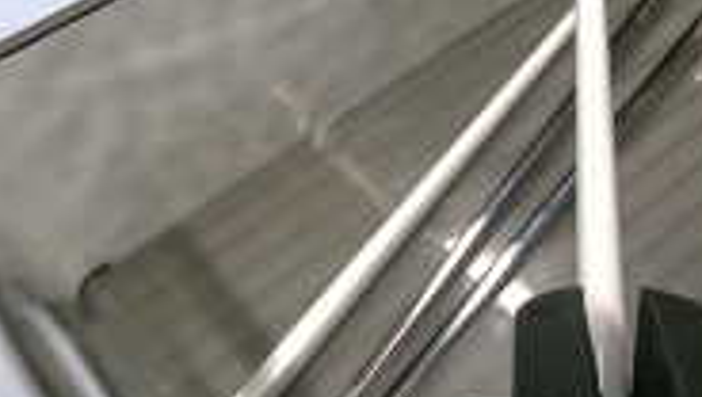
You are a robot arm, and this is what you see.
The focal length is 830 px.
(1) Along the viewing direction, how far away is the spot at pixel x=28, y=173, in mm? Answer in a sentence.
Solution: The range from the camera to the spot at pixel x=28, y=173 is 224 millimetres.
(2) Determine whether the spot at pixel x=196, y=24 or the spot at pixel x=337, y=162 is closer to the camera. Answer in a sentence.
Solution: Measured from the camera, the closer of the spot at pixel x=196, y=24 and the spot at pixel x=337, y=162 is the spot at pixel x=196, y=24.
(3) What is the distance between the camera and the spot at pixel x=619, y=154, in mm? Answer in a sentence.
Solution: The z-distance from the camera to the spot at pixel x=619, y=154 is 244 millimetres.
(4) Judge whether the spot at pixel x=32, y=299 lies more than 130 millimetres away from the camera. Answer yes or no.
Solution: Yes
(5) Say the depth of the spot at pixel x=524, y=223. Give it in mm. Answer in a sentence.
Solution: The camera sees the spot at pixel x=524, y=223 at a depth of 238 millimetres.
